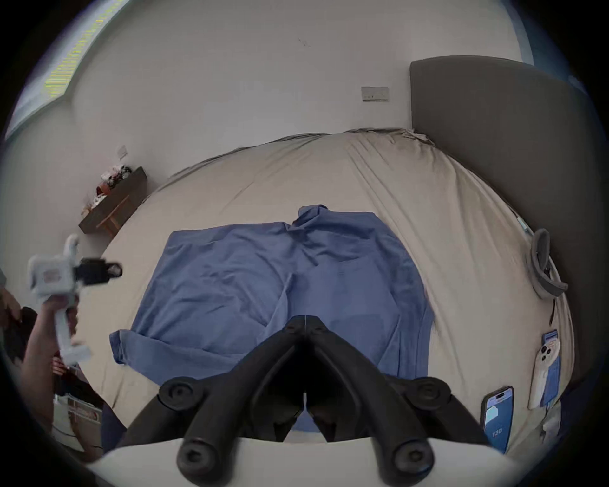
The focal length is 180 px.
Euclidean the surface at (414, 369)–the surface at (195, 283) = 442 millimeters
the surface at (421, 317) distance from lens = 227 millimeters
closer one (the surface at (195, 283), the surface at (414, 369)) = the surface at (414, 369)
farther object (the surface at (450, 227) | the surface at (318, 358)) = the surface at (450, 227)
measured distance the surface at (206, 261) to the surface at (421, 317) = 462 millimeters
